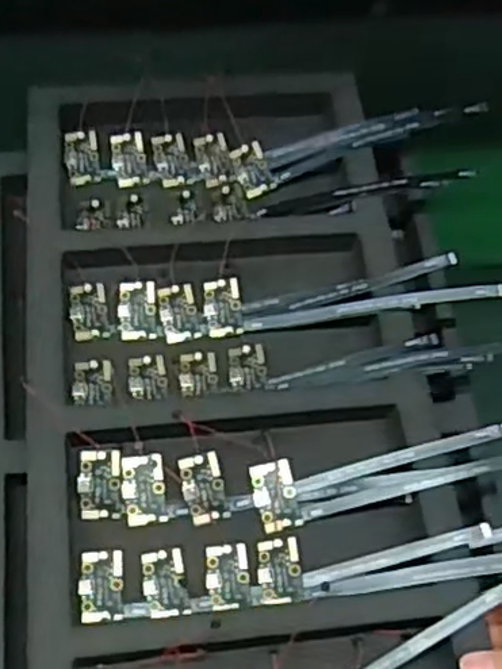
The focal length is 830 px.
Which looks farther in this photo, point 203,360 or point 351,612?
point 203,360

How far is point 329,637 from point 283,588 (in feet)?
0.113

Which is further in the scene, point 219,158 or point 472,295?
point 219,158

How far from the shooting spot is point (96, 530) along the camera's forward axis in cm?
43.8

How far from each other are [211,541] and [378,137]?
28.5 centimetres

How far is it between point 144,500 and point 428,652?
0.163m

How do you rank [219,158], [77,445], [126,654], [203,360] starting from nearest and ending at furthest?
[126,654] → [77,445] → [203,360] → [219,158]

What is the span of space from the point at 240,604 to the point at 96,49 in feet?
2.280

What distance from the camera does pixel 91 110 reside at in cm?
55.9

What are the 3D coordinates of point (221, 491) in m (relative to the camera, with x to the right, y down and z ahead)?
(-0.016, 0.085, 0.446)

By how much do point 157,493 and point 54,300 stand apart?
129 mm

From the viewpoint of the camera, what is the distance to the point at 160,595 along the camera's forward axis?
42.1 cm

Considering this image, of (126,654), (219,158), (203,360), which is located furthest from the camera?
(219,158)

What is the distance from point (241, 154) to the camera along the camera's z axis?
22.04 inches

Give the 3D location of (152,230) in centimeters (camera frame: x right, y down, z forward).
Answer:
(-6.1, -6.4, 51.6)

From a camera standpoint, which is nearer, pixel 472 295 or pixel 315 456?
pixel 315 456

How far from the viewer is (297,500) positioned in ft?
1.457

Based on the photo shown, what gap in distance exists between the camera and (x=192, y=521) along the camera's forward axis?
1.449 ft

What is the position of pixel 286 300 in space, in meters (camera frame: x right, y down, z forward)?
(0.021, -0.020, 0.504)

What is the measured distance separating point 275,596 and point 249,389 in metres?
0.114

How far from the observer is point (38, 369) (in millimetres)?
462

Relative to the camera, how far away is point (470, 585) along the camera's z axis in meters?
0.410

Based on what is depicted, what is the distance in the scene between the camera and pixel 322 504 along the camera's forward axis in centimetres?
44.4
